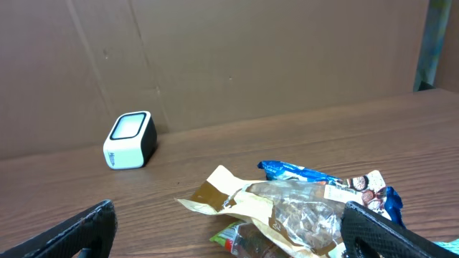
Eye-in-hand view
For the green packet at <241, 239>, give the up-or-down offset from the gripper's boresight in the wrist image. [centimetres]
15.6 down
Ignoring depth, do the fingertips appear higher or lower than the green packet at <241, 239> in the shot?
higher
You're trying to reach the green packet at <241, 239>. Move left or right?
right
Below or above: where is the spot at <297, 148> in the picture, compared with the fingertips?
above
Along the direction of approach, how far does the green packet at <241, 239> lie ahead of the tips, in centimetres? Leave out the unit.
11.8
